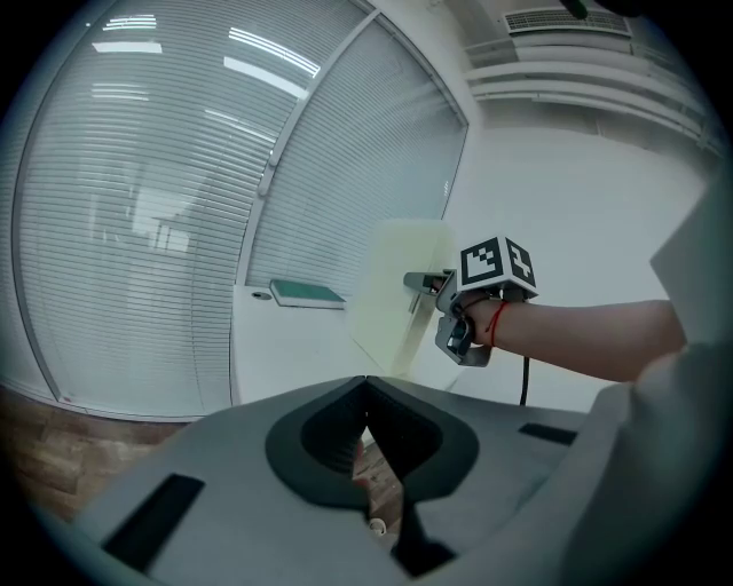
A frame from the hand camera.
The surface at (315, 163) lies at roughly 56.5 centimetres from the camera.
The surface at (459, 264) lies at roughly 20.7 centimetres from the camera.
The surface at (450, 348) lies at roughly 21.3 centimetres from the camera.
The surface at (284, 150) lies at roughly 48.1 centimetres from the camera.
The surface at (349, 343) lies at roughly 43.3 centimetres from the camera.
